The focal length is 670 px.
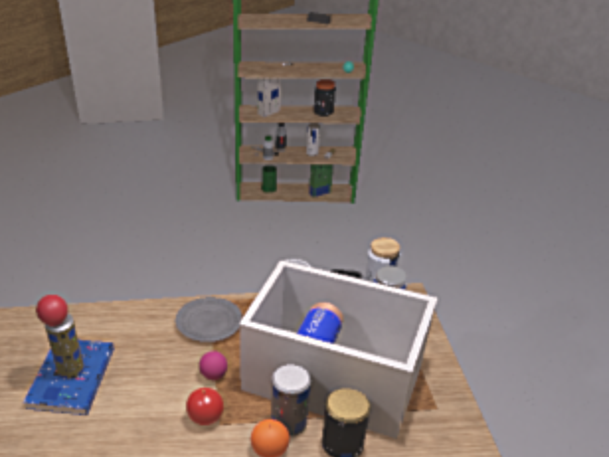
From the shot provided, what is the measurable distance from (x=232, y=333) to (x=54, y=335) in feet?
1.205

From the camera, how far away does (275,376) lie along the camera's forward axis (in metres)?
1.125

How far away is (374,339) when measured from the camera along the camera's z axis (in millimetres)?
1331

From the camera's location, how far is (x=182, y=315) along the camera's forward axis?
1.408 meters

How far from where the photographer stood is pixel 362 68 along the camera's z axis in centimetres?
284.7

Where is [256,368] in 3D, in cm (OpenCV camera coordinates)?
(-8.7, 25.6, 121.0)

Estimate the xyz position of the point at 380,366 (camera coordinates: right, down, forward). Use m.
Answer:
(0.124, 0.227, 1.105)

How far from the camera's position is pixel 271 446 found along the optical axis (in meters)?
1.092

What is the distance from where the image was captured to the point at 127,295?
97.35 inches

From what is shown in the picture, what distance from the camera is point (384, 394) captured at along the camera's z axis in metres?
1.135

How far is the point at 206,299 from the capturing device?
1.453 meters

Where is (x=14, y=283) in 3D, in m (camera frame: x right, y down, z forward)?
(-1.120, 0.208, 2.499)

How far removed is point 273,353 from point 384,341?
0.258 meters

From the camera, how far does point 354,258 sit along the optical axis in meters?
2.736
